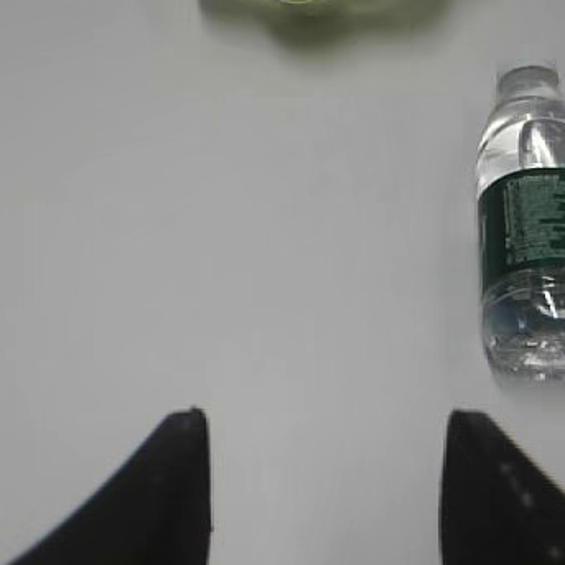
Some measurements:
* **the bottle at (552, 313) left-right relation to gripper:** Right.
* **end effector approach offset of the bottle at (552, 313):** 8.3 in.
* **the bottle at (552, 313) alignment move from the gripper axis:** Right: 3.9 in, down: 2.8 in.
